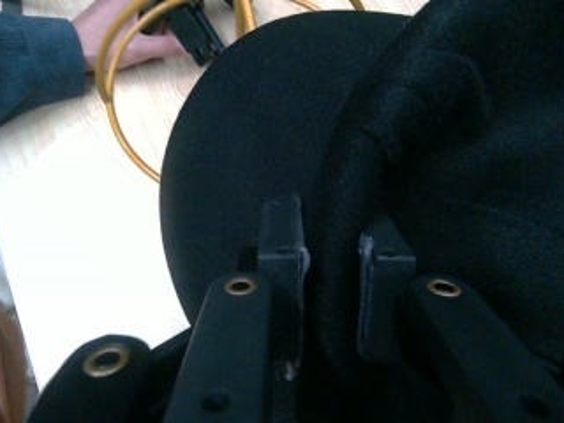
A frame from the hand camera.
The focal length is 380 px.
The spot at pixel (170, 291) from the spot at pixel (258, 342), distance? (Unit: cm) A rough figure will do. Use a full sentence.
The real-world distance between the spot at pixel (170, 291) and the spot at pixel (258, 342) is approximately 33cm.
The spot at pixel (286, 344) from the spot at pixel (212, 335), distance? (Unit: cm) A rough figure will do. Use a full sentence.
The real-world distance between the spot at pixel (286, 344) and the spot at pixel (212, 335) is approximately 3cm.
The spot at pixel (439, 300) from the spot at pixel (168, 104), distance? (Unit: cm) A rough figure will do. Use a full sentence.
The real-world distance between the spot at pixel (439, 300) and the spot at pixel (168, 104) is approximately 41cm.
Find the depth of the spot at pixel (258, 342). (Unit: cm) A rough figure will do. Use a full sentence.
The z-distance from the camera to the spot at pixel (258, 342) is 6cm.
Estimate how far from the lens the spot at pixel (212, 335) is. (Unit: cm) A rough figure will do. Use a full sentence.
The photo places the spot at pixel (212, 335) at a depth of 6cm.
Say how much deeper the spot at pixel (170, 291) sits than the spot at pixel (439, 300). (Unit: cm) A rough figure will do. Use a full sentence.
The distance from the camera to the spot at pixel (170, 291) exceeds that to the spot at pixel (439, 300) by 29cm.
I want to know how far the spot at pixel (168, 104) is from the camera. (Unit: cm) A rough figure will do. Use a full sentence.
The spot at pixel (168, 104) appears at a camera distance of 42cm.
